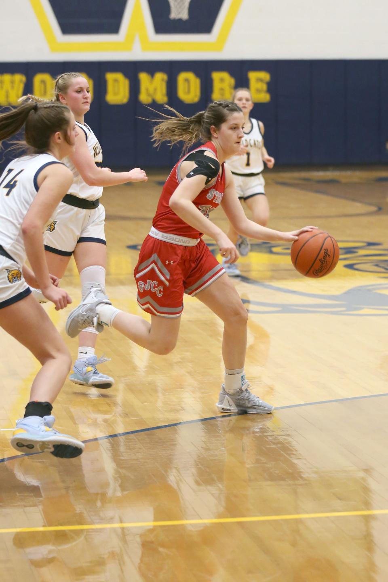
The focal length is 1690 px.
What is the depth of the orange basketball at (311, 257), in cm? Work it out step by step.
Opposite edges: (290, 254), (339, 254)
Physical size ≈ 26.6 cm
Size in pixels = 339 − 290 = 49 px
Distance from the camera = focal length × physical size ÷ size in pixels = 1690 × 26.6 ÷ 49 = 917.4 cm
